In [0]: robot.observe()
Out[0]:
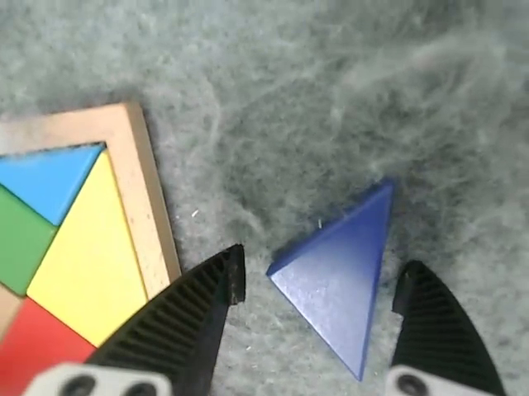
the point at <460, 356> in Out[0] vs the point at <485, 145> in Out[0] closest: the point at <460, 356> in Out[0]
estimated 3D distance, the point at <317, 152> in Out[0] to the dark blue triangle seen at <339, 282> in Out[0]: 4.4 cm
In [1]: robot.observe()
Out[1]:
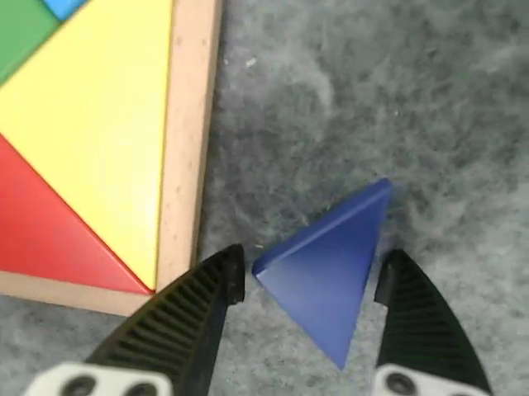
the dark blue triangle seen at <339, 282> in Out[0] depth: 12.4 cm
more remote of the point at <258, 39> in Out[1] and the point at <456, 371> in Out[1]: the point at <258, 39> in Out[1]
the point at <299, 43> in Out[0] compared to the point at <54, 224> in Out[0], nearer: the point at <299, 43> in Out[0]
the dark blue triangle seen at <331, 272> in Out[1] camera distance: 12.9 cm
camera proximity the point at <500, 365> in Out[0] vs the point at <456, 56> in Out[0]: the point at <456, 56> in Out[0]
